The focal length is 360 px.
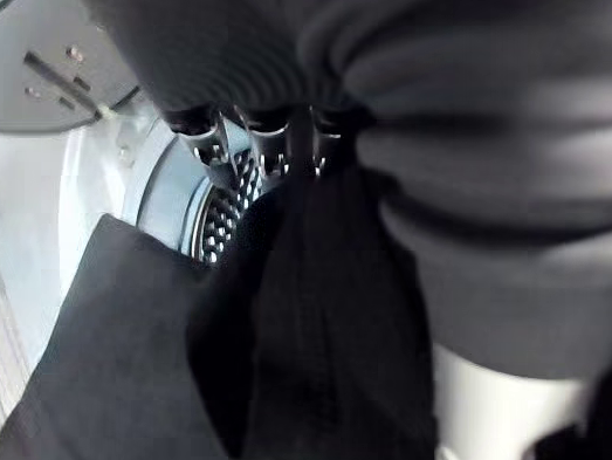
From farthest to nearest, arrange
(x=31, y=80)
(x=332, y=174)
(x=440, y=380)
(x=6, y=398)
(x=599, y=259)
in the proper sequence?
(x=6, y=398) → (x=31, y=80) → (x=332, y=174) → (x=440, y=380) → (x=599, y=259)

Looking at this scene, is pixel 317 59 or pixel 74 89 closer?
pixel 317 59

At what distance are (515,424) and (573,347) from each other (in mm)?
20

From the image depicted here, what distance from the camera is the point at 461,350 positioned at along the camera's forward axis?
0.070 m

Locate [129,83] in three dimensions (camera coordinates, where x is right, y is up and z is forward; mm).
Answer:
(-117, 96, 251)

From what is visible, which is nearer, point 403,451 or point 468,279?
point 468,279

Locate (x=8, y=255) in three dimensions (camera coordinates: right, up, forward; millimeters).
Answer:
(-335, -30, 416)

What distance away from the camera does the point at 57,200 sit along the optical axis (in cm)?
35.6

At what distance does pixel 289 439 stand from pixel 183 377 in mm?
50

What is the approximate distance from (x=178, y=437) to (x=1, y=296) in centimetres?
44.1

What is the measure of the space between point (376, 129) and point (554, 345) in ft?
0.161

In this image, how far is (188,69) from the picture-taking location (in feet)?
0.268

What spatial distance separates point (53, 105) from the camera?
0.886 ft

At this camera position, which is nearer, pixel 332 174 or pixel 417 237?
pixel 417 237

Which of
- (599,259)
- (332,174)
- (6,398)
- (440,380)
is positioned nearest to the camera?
(599,259)

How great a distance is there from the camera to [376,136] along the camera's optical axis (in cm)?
6.9

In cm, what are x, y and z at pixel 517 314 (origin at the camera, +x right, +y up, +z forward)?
(3.6, -1.4, 6.1)

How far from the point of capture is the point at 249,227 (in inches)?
5.32

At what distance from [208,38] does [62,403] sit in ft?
0.559

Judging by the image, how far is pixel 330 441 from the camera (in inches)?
4.19

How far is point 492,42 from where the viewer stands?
49 mm

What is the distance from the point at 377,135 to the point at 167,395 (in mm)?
125

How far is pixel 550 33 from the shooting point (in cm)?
4.6
